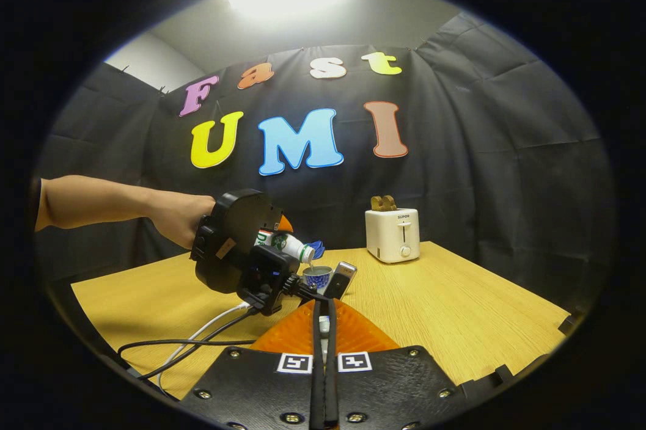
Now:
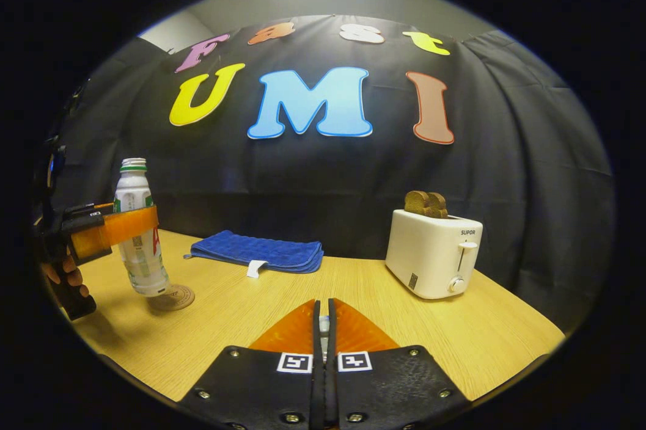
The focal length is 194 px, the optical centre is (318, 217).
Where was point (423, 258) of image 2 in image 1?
[380, 237]
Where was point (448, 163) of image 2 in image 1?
[406, 169]
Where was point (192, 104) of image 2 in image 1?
[209, 149]
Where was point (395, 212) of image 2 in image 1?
[366, 212]
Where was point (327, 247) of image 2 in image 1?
[326, 243]
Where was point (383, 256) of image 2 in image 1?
[365, 244]
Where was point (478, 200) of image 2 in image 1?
[433, 193]
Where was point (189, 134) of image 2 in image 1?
[213, 174]
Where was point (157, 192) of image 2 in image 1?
hidden
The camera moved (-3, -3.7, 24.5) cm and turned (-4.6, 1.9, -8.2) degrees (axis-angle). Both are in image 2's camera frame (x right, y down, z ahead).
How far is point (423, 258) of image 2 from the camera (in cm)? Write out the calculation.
In image 1: (380, 237)
Lens distortion: too large to triangulate
Depth by eye ≈ 29.3 cm
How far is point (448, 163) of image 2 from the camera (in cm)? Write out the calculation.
In image 1: (406, 169)
Lens distortion: too large to triangulate
Depth by eye ≈ 46.8 cm
